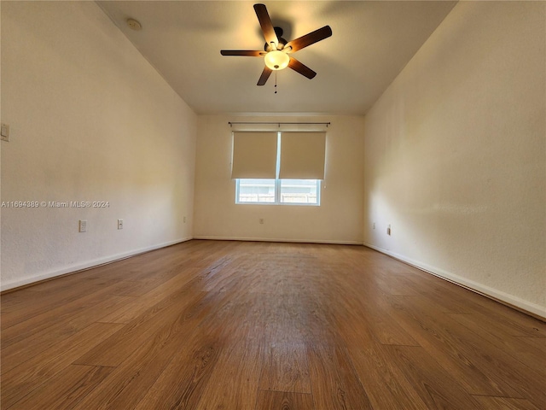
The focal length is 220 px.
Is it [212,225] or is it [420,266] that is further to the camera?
[212,225]

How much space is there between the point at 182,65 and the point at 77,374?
10.5ft

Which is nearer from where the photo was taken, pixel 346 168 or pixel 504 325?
pixel 504 325

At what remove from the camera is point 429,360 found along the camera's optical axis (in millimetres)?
790

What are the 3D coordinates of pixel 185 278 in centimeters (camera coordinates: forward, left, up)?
(173, 69, -58)

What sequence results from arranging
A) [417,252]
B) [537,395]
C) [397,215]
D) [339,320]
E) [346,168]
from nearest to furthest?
[537,395], [339,320], [417,252], [397,215], [346,168]

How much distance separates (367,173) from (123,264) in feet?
12.6

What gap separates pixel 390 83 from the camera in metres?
3.10

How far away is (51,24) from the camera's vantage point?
5.25 feet

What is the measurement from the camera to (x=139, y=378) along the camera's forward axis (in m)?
0.66

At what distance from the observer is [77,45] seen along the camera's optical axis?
181 centimetres

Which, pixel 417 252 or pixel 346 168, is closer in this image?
pixel 417 252

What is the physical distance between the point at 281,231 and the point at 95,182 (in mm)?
2927

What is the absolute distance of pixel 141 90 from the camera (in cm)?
265

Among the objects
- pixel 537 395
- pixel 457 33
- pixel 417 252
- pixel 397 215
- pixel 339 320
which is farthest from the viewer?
pixel 397 215

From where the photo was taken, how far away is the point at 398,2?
1.91 metres

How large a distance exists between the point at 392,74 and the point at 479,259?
8.20 ft

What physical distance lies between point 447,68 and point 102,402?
9.91 feet

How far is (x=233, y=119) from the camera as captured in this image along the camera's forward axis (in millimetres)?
4270

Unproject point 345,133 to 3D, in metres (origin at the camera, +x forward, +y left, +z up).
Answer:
(4.17, -1.38, 1.36)

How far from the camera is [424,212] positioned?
7.41ft

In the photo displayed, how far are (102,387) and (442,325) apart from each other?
1.39 metres

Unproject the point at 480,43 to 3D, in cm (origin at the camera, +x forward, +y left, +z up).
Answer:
(163, -155, 120)
